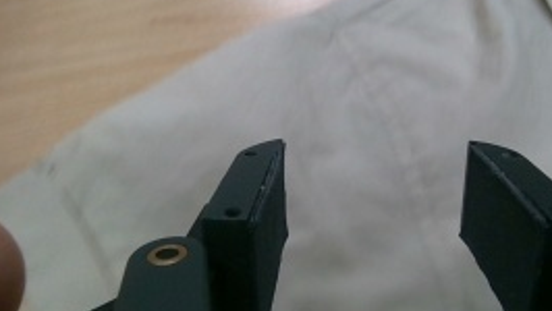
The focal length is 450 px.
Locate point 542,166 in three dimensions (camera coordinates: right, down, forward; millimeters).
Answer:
(85, 4, 134)

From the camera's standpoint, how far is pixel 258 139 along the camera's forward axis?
154 millimetres

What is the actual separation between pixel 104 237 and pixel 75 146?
0.038 metres

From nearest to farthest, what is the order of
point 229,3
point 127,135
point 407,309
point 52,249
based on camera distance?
1. point 407,309
2. point 52,249
3. point 127,135
4. point 229,3

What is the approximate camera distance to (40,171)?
0.158 m

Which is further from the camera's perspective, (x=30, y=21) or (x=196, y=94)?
(x=30, y=21)

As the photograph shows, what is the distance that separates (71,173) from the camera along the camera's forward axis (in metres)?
0.156

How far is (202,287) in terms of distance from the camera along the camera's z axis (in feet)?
0.207

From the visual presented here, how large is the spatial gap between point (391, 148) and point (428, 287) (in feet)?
0.153

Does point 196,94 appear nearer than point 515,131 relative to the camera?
No

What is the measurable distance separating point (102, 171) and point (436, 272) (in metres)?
0.109

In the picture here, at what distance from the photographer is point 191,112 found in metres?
0.164

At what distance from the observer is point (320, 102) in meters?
0.159

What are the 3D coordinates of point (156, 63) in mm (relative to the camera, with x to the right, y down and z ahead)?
(-45, -36, 180)

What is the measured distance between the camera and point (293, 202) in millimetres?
139

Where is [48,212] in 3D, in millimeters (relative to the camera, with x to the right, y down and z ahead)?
(-69, 18, 149)

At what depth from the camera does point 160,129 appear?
16.2 cm

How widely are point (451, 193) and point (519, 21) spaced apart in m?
0.088

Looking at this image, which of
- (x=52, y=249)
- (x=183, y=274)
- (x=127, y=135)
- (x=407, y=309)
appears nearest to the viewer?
(x=183, y=274)

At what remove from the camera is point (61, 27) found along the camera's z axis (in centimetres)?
19.9

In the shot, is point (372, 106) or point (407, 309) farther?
point (372, 106)

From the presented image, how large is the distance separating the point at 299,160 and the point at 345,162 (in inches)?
0.58

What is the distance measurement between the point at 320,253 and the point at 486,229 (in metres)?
0.054
